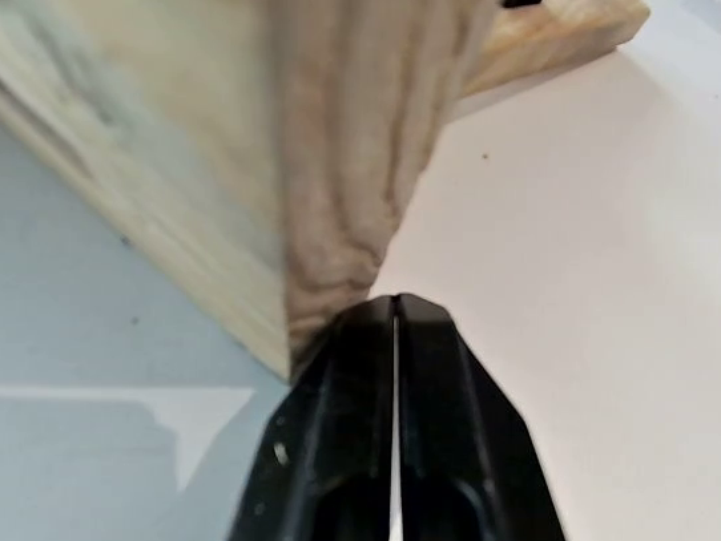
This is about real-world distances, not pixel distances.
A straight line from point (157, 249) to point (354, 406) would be 5.9cm long.
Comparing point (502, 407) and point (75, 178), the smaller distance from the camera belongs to point (502, 407).
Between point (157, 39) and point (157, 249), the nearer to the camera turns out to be point (157, 39).
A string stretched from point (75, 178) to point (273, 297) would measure 6.2cm.
